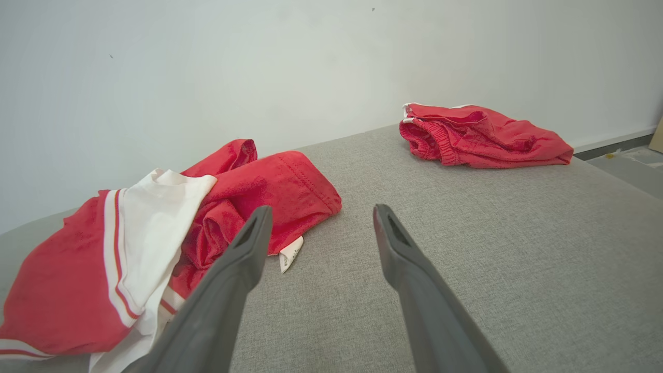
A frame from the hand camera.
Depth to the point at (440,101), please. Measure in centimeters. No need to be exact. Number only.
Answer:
64
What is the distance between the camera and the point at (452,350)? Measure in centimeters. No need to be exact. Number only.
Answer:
6
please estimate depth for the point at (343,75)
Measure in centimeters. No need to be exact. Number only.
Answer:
59
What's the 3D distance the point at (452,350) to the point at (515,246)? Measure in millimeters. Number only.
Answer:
196
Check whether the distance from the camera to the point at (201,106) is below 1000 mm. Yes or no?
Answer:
Yes
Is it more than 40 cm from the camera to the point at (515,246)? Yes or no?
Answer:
No
